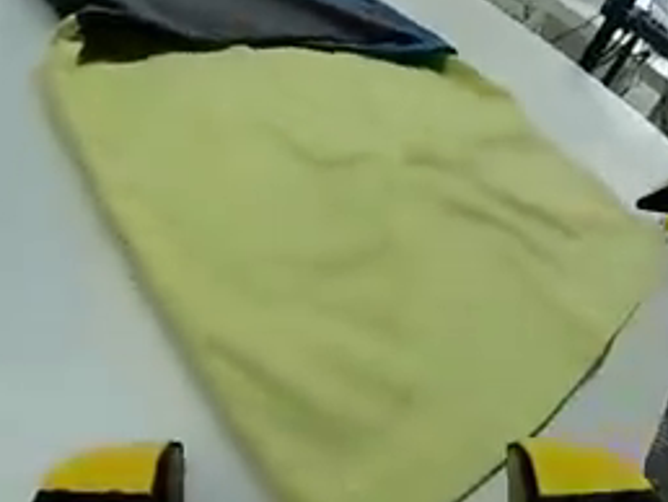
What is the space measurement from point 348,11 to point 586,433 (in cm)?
34.2

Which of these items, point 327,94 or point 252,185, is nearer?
point 252,185

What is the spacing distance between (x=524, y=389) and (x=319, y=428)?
8.8cm

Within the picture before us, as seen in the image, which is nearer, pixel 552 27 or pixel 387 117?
pixel 387 117

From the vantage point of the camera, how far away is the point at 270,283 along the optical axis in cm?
18.2

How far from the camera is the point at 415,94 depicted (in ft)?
1.18

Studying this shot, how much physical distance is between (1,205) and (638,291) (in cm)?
32.9

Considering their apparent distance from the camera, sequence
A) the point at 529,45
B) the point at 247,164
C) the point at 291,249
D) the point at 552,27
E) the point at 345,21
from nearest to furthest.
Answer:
the point at 291,249 < the point at 247,164 < the point at 345,21 < the point at 529,45 < the point at 552,27

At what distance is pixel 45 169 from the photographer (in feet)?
0.57

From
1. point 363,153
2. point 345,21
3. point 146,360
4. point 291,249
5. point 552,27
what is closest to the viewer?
point 146,360

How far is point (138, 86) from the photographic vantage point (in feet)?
0.76

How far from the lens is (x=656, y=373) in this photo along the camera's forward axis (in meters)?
0.24

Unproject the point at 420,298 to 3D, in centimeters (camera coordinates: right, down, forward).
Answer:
(3.3, 1.8, 20.8)

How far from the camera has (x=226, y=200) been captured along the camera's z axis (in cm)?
20.1

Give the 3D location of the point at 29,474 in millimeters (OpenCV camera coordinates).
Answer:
(-71, 53, 105)

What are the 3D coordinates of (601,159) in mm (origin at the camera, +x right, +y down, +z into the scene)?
(249, -83, 459)

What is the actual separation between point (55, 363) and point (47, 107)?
0.12 meters

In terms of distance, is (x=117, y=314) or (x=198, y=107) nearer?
(x=117, y=314)

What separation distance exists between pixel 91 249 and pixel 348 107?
7.16 inches

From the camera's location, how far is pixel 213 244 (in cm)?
18.3

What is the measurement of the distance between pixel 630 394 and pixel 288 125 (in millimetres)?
207

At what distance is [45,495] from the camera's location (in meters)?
0.08

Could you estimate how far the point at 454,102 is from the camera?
1.253 ft
